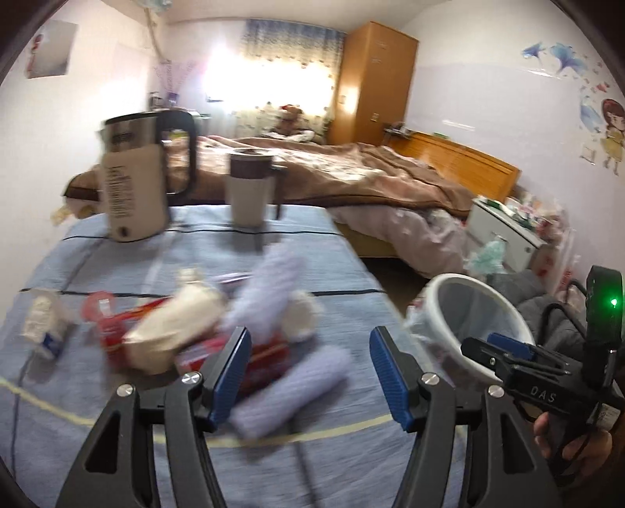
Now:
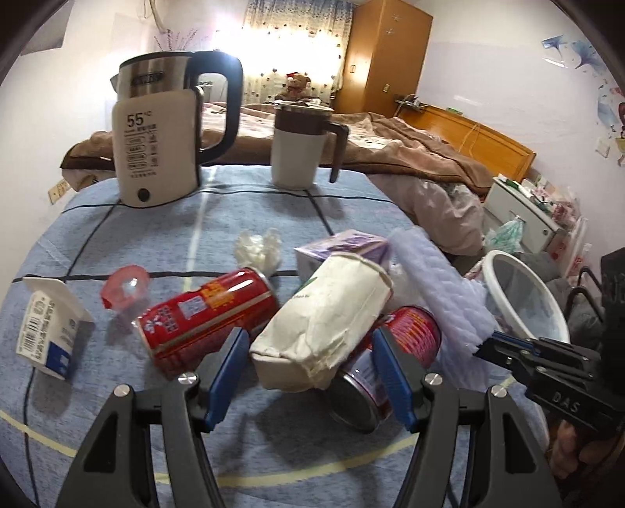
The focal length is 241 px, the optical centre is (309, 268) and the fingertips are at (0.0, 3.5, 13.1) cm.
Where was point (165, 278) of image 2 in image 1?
[128, 298]
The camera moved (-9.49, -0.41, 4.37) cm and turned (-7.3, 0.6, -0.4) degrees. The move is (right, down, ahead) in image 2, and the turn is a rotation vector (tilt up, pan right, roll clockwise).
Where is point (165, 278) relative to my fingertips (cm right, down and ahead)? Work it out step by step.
Same point in image 1: (128, 298)
Lens distortion: too large to triangulate
Estimated depth ≈ 18.8 cm
Right of the camera ≈ -12.9 cm
Down from the camera ≈ 0.9 cm
Offset = (right, down, depth) - fingertips = (-12.9, 0.9, 18.8) - (0.0, 3.5, 13.1) = (-12.9, -2.6, 5.7) cm
Between the fingers? no
